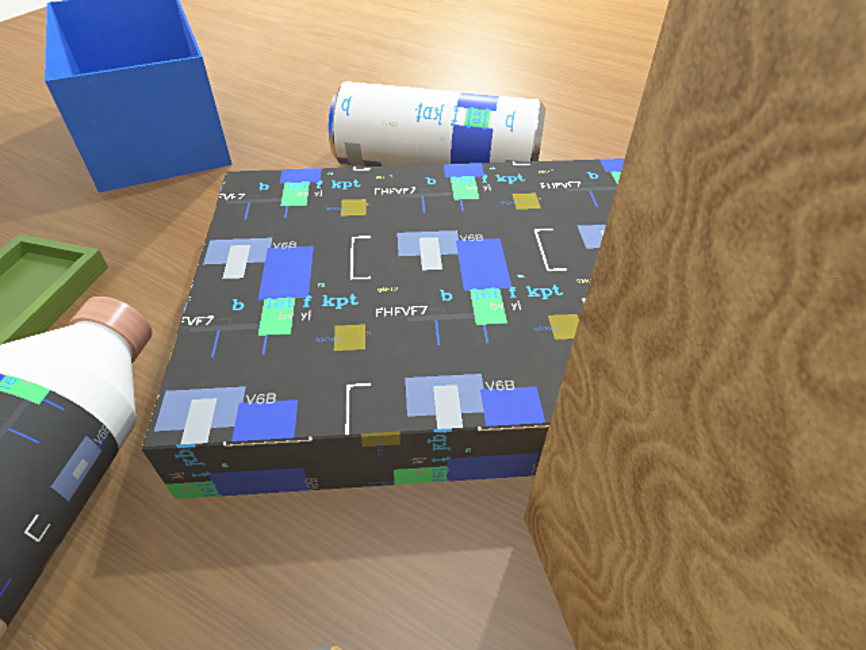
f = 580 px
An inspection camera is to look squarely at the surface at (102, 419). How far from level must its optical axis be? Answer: 15°.
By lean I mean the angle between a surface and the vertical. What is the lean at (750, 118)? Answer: 0°.
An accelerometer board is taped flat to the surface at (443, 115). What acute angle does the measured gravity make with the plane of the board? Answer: 54°.
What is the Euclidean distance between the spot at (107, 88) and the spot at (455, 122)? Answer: 8 inches.
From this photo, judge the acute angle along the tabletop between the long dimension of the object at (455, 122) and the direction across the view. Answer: 11°.
